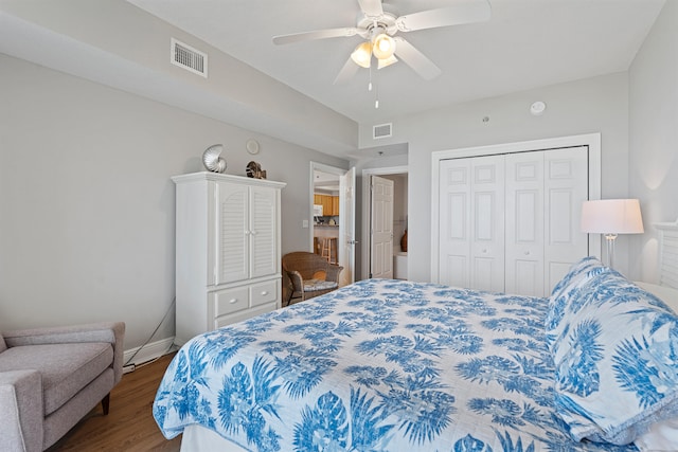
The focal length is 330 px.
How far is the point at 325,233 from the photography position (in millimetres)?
8117

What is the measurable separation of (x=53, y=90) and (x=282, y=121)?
186 cm

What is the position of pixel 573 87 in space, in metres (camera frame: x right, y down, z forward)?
(2.41, -1.43, 3.34)

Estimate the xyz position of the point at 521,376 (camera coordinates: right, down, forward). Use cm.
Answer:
(64, 53, 113)

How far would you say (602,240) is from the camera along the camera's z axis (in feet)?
10.5

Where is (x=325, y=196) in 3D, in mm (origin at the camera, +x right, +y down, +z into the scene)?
(-373, -836, 9164)

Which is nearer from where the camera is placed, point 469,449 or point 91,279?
point 469,449

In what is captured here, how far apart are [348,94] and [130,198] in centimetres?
245

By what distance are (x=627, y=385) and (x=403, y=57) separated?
2.19 metres

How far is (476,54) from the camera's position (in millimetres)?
2811

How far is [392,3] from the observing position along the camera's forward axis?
7.09 ft

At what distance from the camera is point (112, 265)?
8.81ft

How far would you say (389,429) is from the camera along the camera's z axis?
0.92m

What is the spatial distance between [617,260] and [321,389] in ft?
11.3

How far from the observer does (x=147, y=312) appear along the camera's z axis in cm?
293

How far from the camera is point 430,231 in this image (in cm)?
417

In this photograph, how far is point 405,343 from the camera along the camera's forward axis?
4.70 feet

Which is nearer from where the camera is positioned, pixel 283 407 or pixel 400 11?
pixel 283 407

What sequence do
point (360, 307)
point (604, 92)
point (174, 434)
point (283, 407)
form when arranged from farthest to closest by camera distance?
point (604, 92) → point (360, 307) → point (174, 434) → point (283, 407)

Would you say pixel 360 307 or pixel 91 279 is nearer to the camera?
pixel 360 307

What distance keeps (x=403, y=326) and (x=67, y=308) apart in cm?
247

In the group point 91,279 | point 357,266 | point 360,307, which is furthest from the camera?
point 357,266

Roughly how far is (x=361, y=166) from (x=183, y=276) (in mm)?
3418
